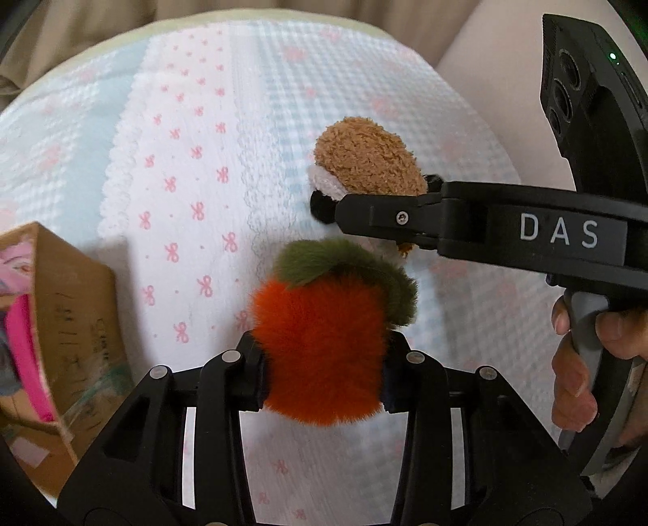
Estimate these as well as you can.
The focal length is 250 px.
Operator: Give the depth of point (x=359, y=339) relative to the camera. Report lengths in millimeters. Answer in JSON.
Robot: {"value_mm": 81}
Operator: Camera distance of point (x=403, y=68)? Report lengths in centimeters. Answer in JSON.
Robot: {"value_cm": 32.3}
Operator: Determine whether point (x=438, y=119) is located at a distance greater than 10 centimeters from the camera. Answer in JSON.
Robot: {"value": true}
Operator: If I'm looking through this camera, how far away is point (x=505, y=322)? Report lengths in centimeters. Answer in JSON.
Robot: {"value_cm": 19.7}
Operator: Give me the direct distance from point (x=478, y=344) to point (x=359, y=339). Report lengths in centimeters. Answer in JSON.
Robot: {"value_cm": 17.4}
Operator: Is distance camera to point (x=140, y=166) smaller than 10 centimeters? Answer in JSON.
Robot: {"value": false}
